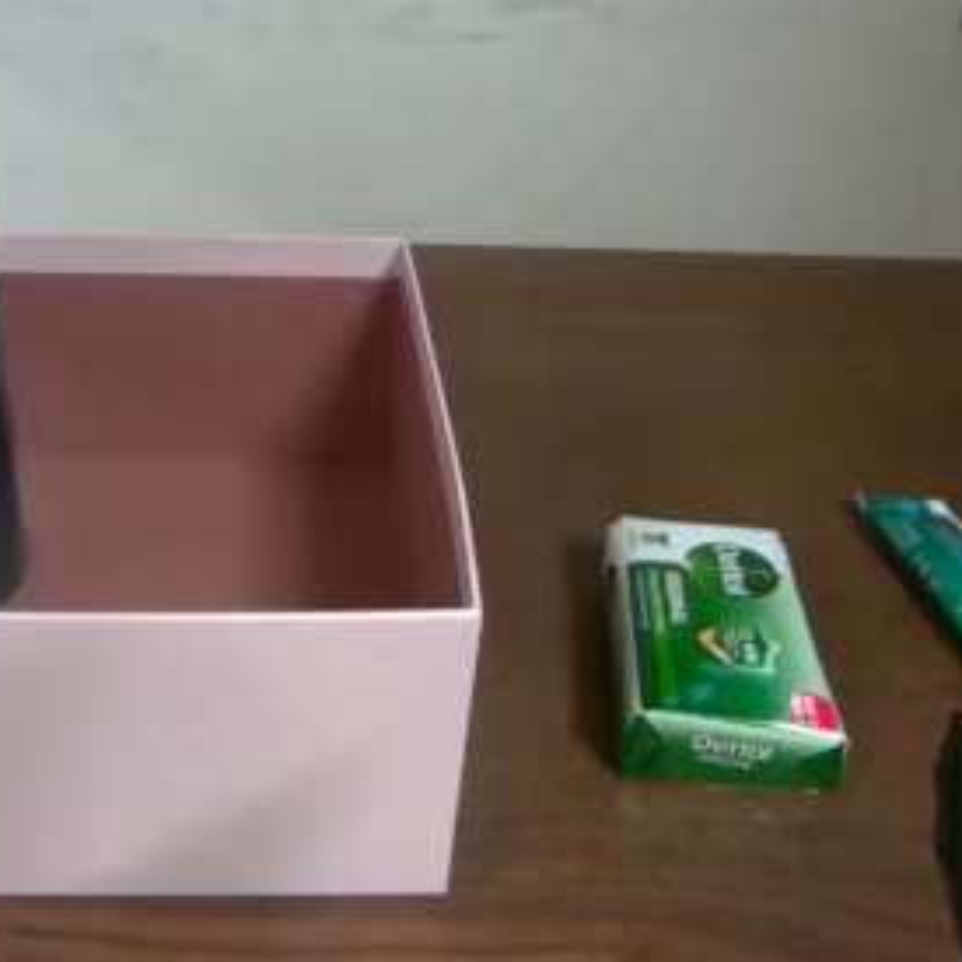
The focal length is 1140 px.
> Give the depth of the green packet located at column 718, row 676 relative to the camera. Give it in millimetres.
Close to 307mm.
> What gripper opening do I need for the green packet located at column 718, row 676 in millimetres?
Around 55mm, I'd say.
